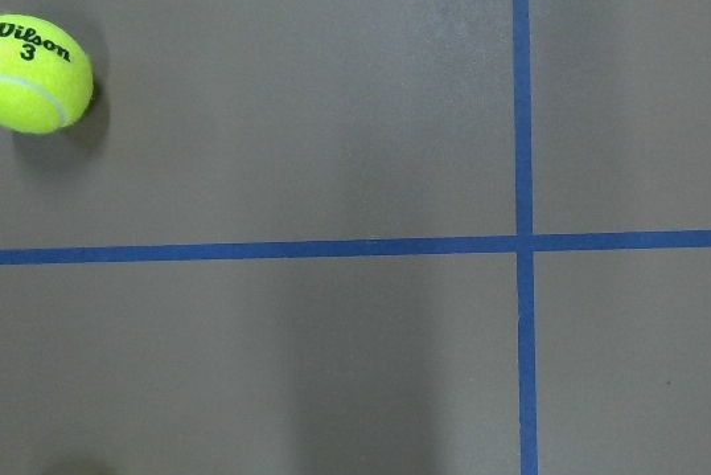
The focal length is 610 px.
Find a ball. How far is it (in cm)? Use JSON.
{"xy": [45, 69], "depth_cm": 34.9}
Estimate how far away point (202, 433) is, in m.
0.384
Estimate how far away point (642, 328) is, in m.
0.360
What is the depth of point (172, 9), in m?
0.395
